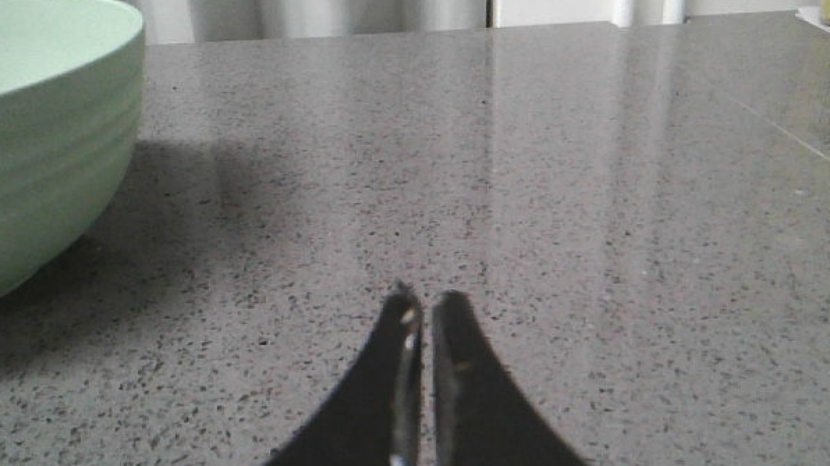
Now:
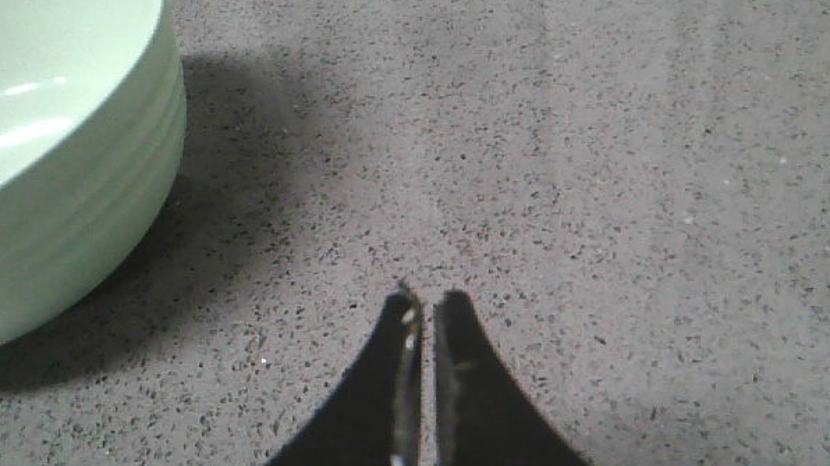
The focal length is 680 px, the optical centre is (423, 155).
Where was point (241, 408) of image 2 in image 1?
[120, 423]
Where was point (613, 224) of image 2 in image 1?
[535, 295]
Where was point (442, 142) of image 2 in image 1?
[378, 221]
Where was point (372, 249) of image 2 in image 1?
[293, 298]
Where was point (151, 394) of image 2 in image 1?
[22, 404]
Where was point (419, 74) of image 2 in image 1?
[365, 171]
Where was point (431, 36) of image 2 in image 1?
[381, 147]
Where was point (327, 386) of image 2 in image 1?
[223, 407]
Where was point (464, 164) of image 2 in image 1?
[397, 239]
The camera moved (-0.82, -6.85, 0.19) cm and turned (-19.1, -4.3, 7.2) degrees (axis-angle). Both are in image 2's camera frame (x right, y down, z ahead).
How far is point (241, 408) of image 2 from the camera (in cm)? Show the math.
Match in image 1: (120, 423)
Lens distortion: small
With the camera's turn undone = (120, 423) rotated by (19.1, 4.3, -7.2) degrees = (218, 209)
Parallax in y = 209 − 408 = -199 px
Pixels from centre = 209 − 155 = 54 px
Depth = (focal length × move down − pixels from centre × move ahead) ÷ parallax = (680 × (-6.85) − 54 × 0.19) ÷ (-199) = (-4658 − 10.26) ÷ (-199) = -4668.26 ÷ (-199) = 23.5 cm
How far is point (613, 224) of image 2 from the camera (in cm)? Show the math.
Match in image 1: (535, 295)
Lens distortion: small
With the camera's turn undone = (535, 295) rotated by (19.1, 4.3, -7.2) degrees = (590, 48)
Parallax in y = 48 − 224 = -176 px
Pixels from centre = 48 − 155 = -107 px
Depth = (focal length × move down − pixels from centre × move ahead) ÷ parallax = (680 × (-6.85) − (-107) × 0.19) ÷ (-176) = (-4658 − (-20.33)) ÷ (-176) = -4637.67 ÷ (-176) = 26.4 cm
